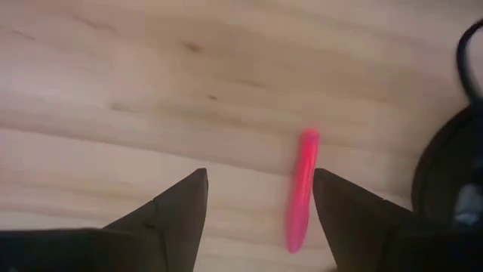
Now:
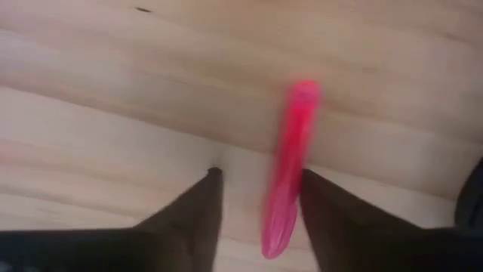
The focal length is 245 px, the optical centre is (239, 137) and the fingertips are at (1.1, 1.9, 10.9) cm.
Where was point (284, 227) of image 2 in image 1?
[302, 228]
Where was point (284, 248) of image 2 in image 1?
[302, 244]
